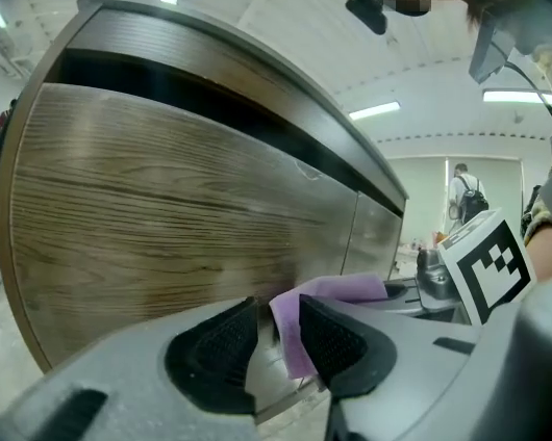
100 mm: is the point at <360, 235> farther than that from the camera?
Yes.

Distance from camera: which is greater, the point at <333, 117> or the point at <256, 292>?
The point at <333, 117>.

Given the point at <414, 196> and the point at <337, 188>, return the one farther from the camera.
The point at <414, 196>.

